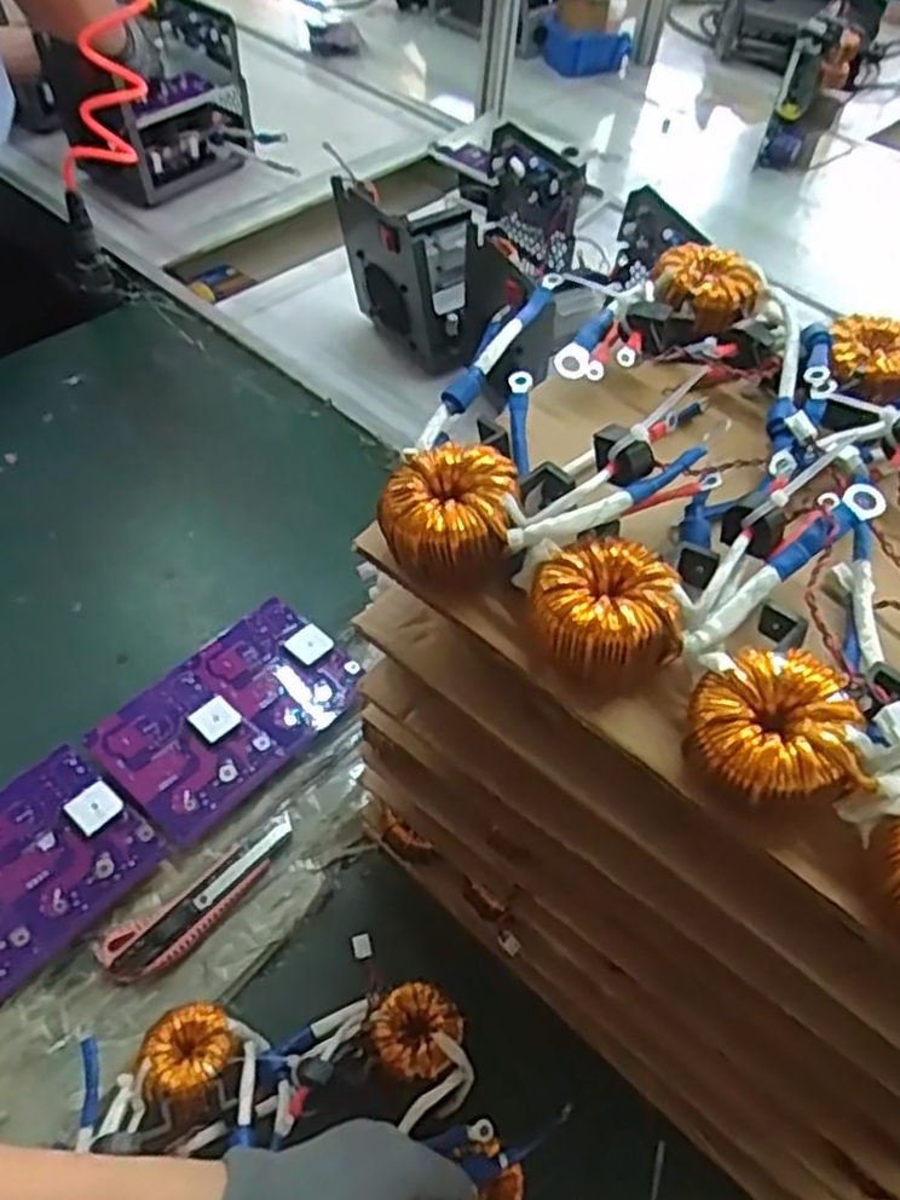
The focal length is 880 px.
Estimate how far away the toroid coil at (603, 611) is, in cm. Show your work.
Opposite edges: (527, 610), (681, 611)
Physical span across the line of sight ≈ 6.3 cm
Span in the image = sqrt((681 - 527)^2 + (611 - 610)^2) = 154 px
Distance from the camera = focal length * physical span / span in the image = 880 * 6.3 / 154 = 36.0 cm
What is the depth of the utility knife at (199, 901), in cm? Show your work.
Opposite edges: (99, 964), (293, 831)
Physical span across the line of sight ≈ 16.7 cm
Span in the image = sqrt((293 - 99)^2 + (964 - 831)^2) = 235 px
Distance from the camera = focal length * physical span / span in the image = 880 * 16.7 / 235 = 62.5 cm
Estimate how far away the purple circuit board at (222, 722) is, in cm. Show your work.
Opposite edges: (129, 799), (323, 632)
Physical span across the line of sight ≈ 20.5 cm
Span in the image = sqrt((323 - 129)^2 + (799 - 632)^2) = 256 px
Distance from the camera = focal length * physical span / span in the image = 880 * 20.5 / 256 = 70.5 cm
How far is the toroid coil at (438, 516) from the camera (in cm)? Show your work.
Opposite edges: (447, 440), (446, 590)
Physical span across the line of sight ≈ 6.6 cm
Span in the image = sqrt((447 - 446)^2 + (590 - 440)^2) = 150 px
Distance from the camera = focal length * physical span / span in the image = 880 * 6.6 / 150 = 38.7 cm
